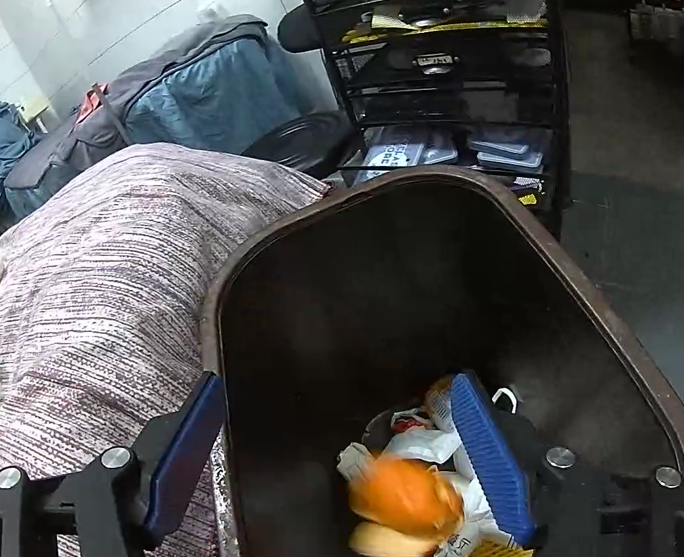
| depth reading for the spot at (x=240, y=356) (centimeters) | 25 |
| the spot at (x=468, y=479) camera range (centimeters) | 31 |
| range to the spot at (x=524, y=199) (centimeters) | 52 |
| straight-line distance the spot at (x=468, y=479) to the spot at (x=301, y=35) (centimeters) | 95 |
